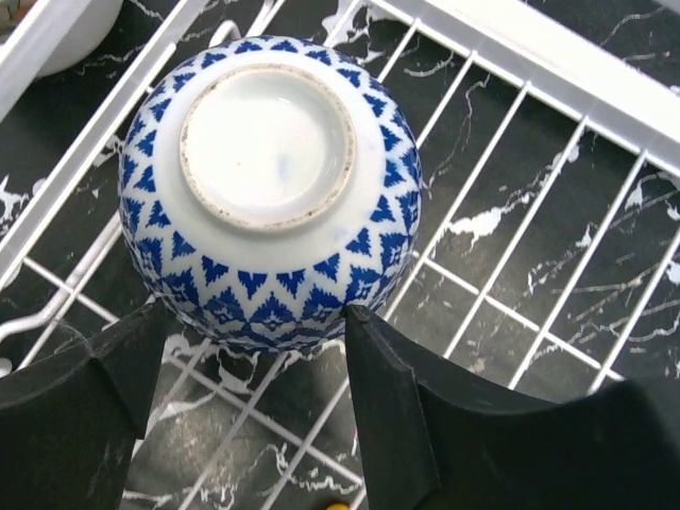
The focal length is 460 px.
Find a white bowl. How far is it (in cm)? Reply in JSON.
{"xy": [91, 27], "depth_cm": 19.3}
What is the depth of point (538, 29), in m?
0.204
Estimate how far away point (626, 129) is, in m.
0.180
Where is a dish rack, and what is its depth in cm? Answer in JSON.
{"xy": [461, 31], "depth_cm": 18.7}
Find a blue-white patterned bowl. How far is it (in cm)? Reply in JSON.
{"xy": [270, 175], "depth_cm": 12.7}
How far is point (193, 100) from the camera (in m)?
0.131
